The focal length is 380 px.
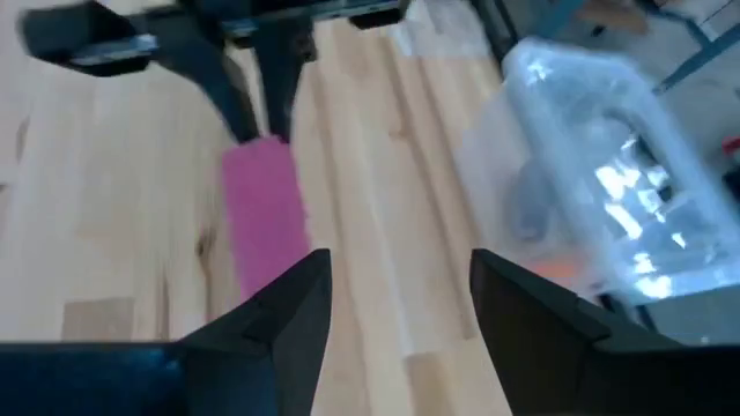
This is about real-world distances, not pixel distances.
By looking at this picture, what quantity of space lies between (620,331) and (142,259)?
0.341m

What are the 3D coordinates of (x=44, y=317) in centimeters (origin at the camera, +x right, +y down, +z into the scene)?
(-23.7, 8.2, 27.2)

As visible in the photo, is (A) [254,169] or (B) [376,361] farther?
(B) [376,361]

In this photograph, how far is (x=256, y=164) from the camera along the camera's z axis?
189 mm

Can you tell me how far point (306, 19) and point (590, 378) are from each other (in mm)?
177

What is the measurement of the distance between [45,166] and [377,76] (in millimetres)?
372

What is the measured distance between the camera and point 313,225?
1.239 ft

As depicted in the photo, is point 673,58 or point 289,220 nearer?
point 289,220

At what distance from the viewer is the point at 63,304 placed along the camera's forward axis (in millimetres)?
279

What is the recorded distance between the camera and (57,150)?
12.88 inches

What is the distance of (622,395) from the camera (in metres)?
0.052

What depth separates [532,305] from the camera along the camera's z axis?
7.4 cm

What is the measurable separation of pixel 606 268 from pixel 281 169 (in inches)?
9.75

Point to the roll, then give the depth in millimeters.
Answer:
(266, 214), 187 millimeters

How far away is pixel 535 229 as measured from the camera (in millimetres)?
411

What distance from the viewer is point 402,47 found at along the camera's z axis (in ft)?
1.808

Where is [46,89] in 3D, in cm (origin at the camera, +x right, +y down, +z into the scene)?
(-30.1, -10.8, 34.8)

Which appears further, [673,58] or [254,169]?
[673,58]
